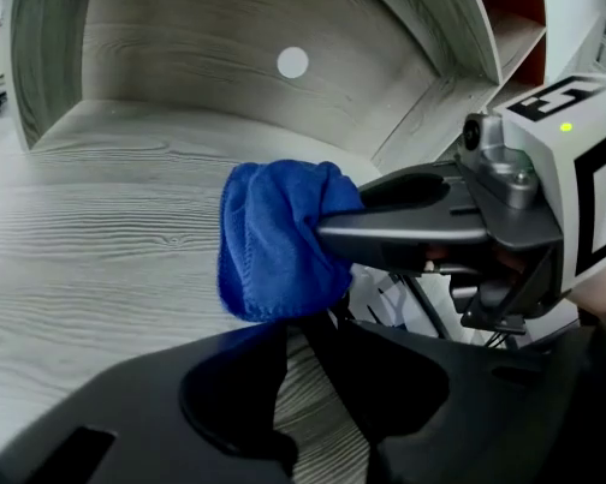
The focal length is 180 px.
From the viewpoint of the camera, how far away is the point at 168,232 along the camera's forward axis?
10.8cm

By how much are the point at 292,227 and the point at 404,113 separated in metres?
0.46

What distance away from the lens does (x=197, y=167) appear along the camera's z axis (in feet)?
0.50

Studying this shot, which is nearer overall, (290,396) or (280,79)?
(290,396)

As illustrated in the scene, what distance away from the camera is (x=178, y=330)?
3.19 inches

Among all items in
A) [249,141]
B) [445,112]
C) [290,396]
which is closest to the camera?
[290,396]

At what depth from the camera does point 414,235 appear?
73 millimetres

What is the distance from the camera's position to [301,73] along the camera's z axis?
0.753ft

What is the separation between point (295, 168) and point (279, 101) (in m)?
0.24

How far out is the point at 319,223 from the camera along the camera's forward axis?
0.11 meters

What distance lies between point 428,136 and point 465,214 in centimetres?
39.1

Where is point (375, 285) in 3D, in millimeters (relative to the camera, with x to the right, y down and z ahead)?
(67, 41, 159)

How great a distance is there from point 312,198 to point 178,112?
251 millimetres

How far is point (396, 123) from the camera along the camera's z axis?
363mm

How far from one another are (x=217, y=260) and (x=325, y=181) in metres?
0.09

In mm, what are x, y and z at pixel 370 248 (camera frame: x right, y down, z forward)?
(35, 3, 91)

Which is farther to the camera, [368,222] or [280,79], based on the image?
[280,79]

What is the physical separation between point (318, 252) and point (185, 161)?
0.507ft

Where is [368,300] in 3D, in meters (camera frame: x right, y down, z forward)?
(0.055, 0.050, 0.143)

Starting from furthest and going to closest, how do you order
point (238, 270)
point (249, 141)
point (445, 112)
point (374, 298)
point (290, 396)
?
point (445, 112) → point (249, 141) → point (374, 298) → point (238, 270) → point (290, 396)

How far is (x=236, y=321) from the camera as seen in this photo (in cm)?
9.9

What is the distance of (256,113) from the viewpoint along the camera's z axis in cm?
26.5

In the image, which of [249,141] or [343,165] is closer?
[249,141]
